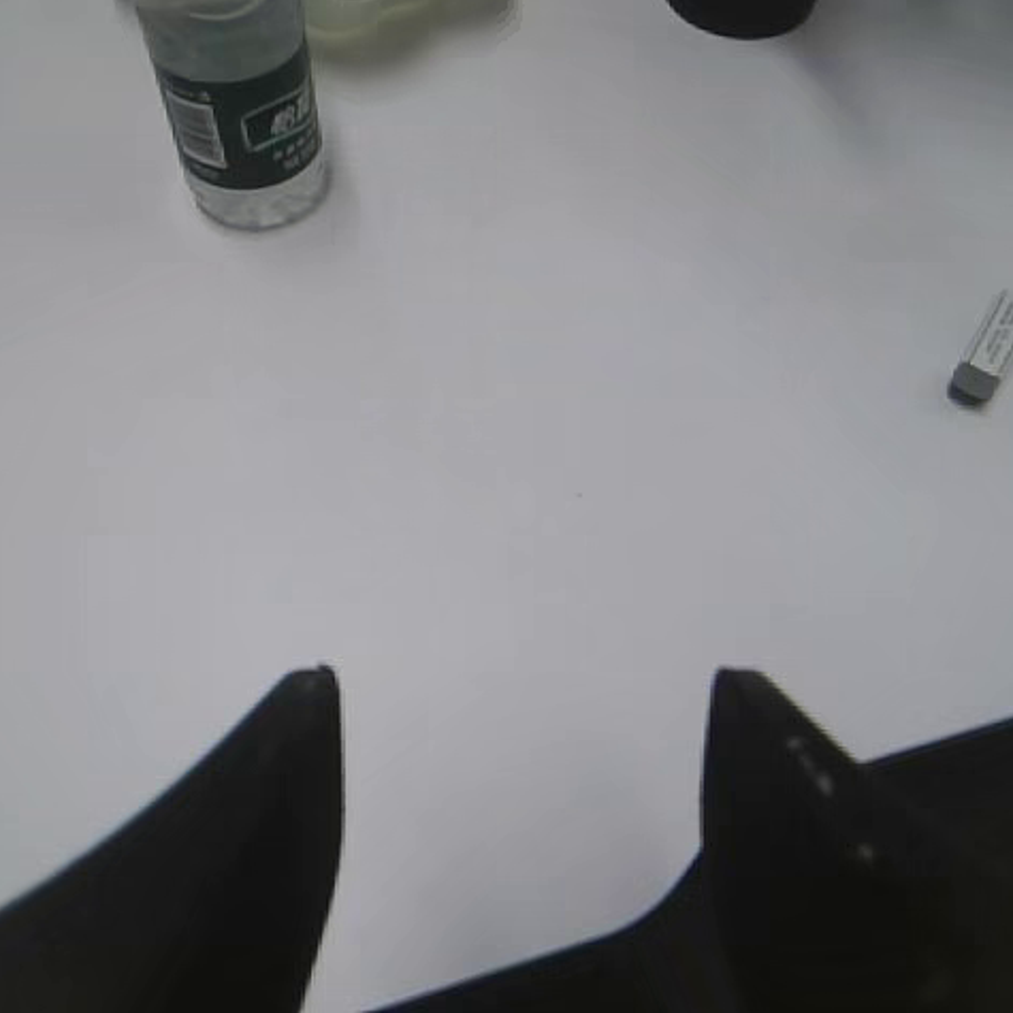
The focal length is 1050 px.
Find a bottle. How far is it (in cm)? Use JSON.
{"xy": [229, 47], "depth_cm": 36.5}
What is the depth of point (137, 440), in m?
0.39
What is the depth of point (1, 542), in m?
0.36
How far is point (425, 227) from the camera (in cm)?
44.4
